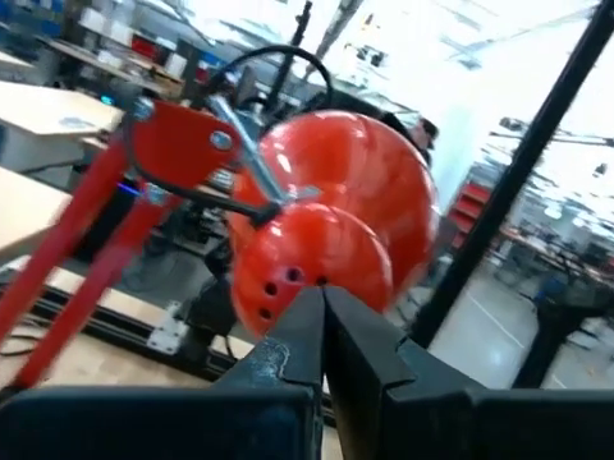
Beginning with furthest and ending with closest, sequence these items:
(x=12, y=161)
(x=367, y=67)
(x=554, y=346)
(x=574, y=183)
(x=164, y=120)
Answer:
1. (x=367, y=67)
2. (x=574, y=183)
3. (x=12, y=161)
4. (x=554, y=346)
5. (x=164, y=120)

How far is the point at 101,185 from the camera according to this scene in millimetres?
168

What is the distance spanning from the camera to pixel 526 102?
14.657 feet

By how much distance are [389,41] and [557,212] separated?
271.3cm

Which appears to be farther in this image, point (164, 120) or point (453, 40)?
point (453, 40)

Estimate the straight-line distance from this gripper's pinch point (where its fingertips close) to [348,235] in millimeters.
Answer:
38

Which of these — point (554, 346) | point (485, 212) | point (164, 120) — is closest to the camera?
point (164, 120)

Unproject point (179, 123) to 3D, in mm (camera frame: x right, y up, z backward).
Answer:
(-49, 41, -157)

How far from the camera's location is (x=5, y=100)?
6.992 feet

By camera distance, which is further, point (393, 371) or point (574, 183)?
point (574, 183)

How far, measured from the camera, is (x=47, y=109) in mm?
2367

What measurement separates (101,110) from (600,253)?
201.15 inches

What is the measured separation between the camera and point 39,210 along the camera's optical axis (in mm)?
1063

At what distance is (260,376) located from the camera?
6.0 centimetres

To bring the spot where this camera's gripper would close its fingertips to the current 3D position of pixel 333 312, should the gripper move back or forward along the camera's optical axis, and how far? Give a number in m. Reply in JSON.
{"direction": "back", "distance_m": 0.022}

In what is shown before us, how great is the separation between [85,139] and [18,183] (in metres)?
1.06

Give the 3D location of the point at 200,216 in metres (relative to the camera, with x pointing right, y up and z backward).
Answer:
(-0.873, 0.109, -3.339)

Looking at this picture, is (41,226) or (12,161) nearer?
(41,226)

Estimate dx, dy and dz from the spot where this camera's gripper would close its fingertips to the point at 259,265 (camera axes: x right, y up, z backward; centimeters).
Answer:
(-2.1, 0.8, -2.9)

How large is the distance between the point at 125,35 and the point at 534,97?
15.005ft

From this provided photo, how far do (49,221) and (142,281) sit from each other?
162.3 centimetres

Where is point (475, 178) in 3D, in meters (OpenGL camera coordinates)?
(1.897, 0.587, -4.775)

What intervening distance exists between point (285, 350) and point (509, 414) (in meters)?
0.04

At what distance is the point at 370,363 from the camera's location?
0.07m

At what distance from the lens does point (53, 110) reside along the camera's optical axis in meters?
2.38

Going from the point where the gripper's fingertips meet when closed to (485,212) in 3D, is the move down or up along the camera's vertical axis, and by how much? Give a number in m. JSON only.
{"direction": "up", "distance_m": 0.048}

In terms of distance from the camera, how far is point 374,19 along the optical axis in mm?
4958
